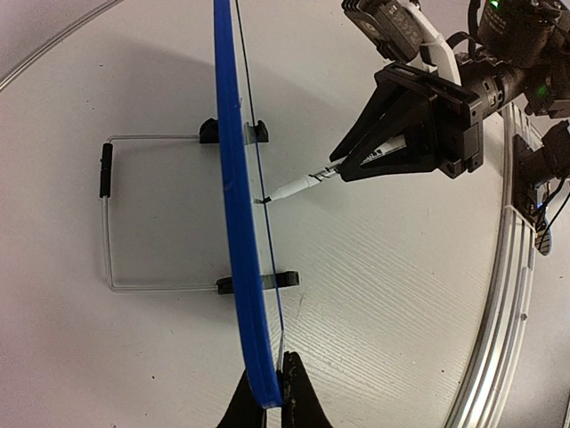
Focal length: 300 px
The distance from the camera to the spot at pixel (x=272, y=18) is 16.5 in.
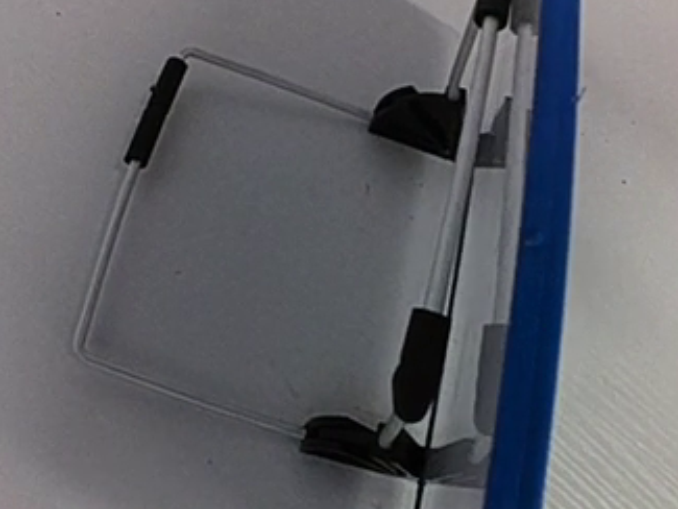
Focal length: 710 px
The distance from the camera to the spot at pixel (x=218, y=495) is 10.3 in.
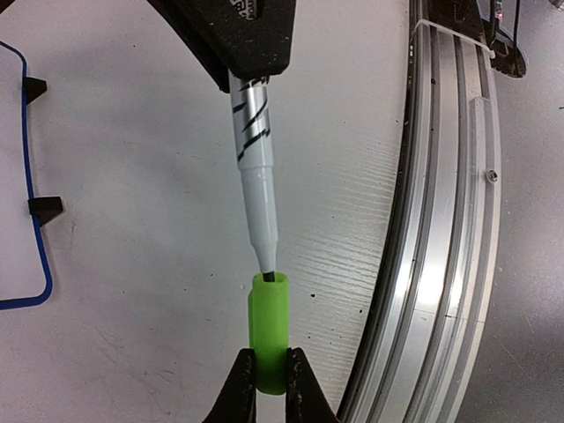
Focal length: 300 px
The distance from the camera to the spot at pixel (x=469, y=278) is 7.6 in.
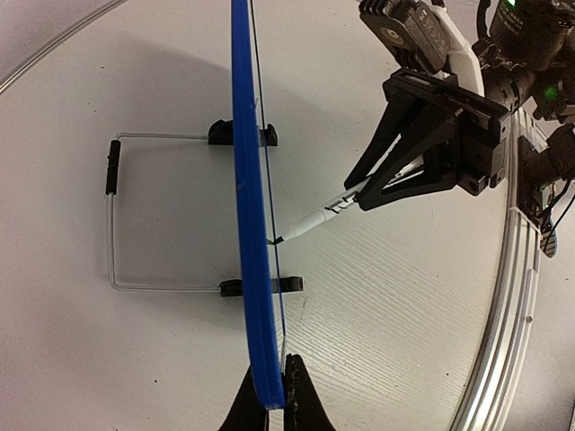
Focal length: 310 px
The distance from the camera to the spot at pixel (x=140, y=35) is 13.8 in.
